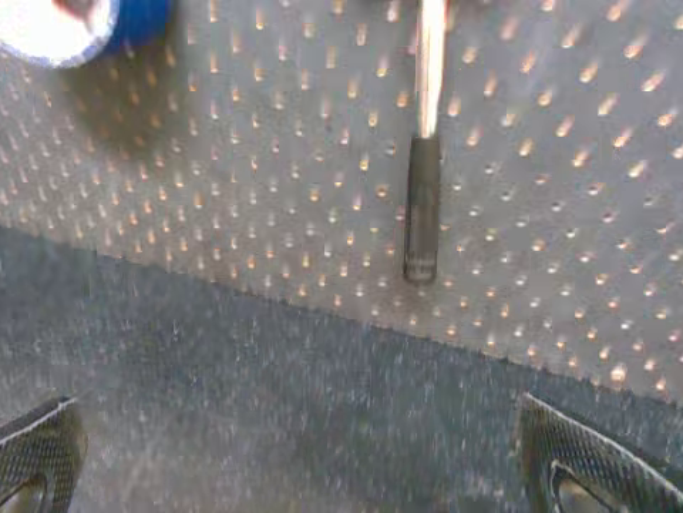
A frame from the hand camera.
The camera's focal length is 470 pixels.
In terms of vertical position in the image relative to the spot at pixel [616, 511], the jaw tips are further up.
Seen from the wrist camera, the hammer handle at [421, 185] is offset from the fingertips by 6.2 centimeters right.
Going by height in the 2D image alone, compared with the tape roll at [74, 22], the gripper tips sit lower.
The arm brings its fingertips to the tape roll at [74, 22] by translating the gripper 11.9 centimeters left, 6.9 centimeters up and 19.1 centimeters forward.
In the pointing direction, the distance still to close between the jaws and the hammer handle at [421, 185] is 16.7 centimeters.
